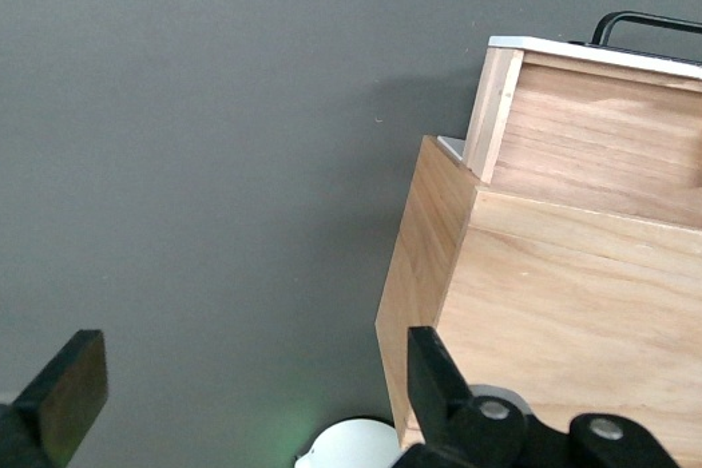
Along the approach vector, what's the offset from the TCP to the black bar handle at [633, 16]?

Approximately 26.5 centimeters.

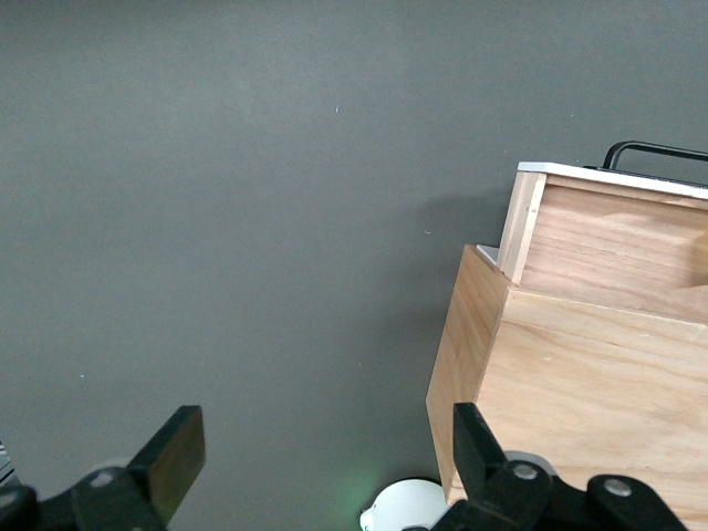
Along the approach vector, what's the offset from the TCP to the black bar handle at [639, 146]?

Approximately 26.5 centimeters.

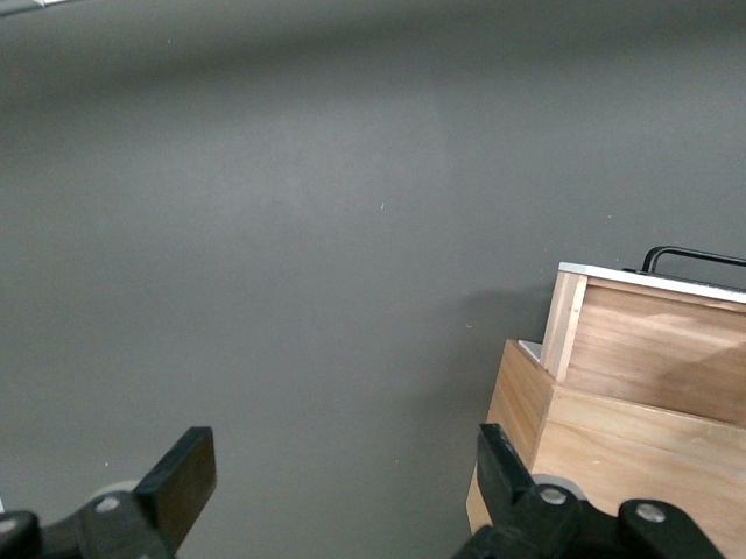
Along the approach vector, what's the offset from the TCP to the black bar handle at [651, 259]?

Approximately 30.4 centimeters.

